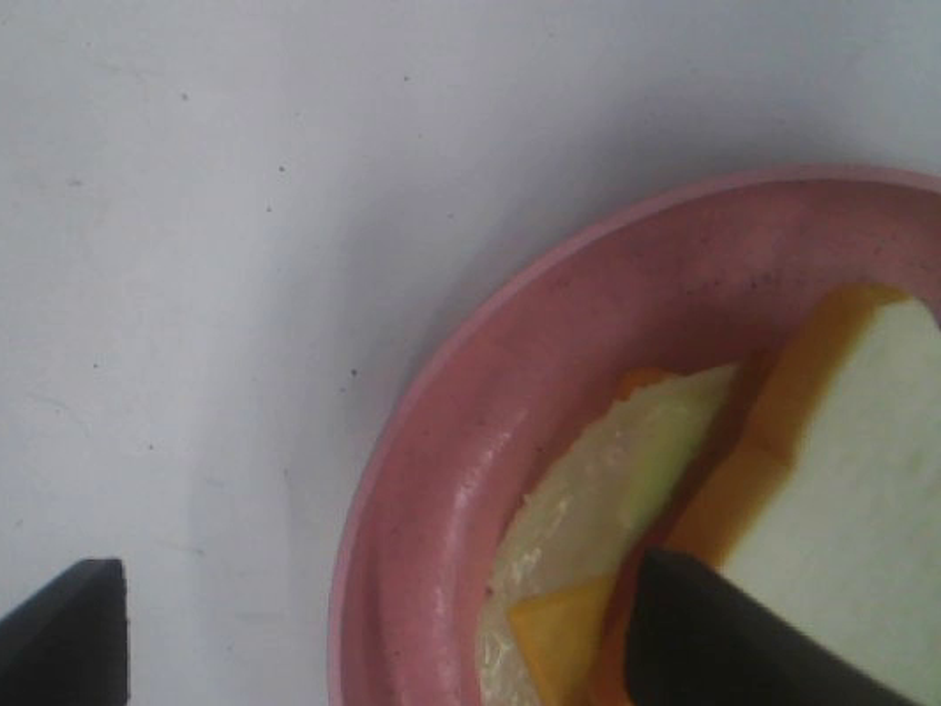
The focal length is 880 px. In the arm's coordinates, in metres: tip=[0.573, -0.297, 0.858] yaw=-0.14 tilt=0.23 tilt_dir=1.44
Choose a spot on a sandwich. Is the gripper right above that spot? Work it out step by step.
Sandwich: pixel (853, 442)
Going straight down, the gripper lands at: (368, 481)
Gap right in the image ~ 0.091 m
Gap up in the image ~ 0.017 m
Image right, in the arm's axes = (cos(yaw), sin(yaw)) = (cos(-0.14), sin(-0.14)) = (0.990, -0.140)
Image up, in the arm's axes = (-sin(yaw), cos(yaw)) = (0.140, 0.990)
Move = gap right * image right + gap up * image up = 0.091 * (0.990, -0.140) + 0.017 * (0.140, 0.990) = (0.092, 0.004) m
Target = tip + move = (0.573, -0.297) + (0.092, 0.004) = (0.665, -0.293) m
Distance to move = sqrt(0.092**2 + 0.004**2) = 0.092 m
Lined up (within 0.02 m)? 0.092 >= 0.02, so no
